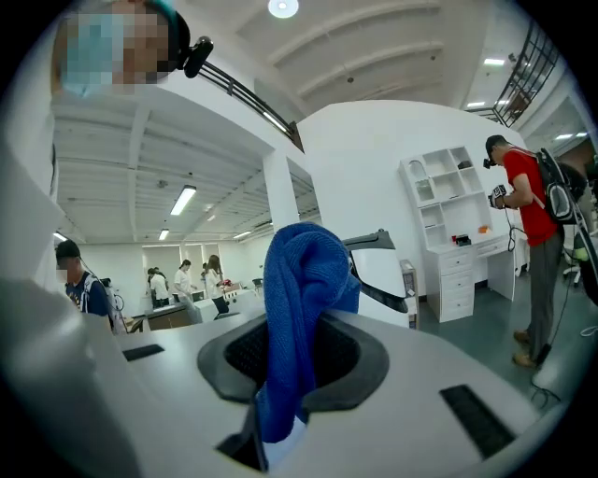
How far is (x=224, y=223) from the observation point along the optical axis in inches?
174.51

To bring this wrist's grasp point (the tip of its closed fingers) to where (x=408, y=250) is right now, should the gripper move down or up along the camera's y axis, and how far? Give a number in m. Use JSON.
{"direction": "down", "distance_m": 0.134}

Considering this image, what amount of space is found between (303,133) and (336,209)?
5.721ft

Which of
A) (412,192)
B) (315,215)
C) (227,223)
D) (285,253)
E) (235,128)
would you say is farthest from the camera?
(315,215)

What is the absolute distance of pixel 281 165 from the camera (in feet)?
5.406

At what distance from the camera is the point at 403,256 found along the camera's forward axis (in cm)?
162.7

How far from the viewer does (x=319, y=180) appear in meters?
2.302

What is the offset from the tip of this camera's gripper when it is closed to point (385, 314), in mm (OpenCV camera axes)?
(485, 365, 524)

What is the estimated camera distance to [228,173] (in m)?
2.189

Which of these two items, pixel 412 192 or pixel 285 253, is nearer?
pixel 285 253

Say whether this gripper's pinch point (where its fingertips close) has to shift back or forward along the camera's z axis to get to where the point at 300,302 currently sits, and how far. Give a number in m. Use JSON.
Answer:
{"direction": "back", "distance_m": 0.026}

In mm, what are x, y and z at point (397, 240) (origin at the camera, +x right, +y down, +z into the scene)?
(1365, 50, 1670)

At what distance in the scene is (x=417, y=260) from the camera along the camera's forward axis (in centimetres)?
152.5

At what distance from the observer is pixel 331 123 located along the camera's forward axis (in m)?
2.120

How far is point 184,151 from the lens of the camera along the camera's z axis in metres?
1.416

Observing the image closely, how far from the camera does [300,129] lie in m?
2.498

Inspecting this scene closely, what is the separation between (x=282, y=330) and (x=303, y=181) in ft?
9.403

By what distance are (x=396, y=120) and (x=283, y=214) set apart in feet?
7.418

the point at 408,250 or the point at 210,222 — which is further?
the point at 210,222

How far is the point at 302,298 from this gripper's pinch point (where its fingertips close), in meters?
0.029

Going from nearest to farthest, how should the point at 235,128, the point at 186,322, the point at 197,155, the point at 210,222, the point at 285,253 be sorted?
the point at 285,253 → the point at 235,128 → the point at 197,155 → the point at 186,322 → the point at 210,222

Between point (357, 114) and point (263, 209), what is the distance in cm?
337.5

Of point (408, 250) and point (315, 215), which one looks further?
point (315, 215)

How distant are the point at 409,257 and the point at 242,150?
278.3 centimetres

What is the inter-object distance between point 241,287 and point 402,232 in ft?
16.531

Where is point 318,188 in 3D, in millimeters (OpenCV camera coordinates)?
(367, -829, 2315)

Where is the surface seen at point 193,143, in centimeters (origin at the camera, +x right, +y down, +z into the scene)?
(-130.6, -119.1, 136.4)
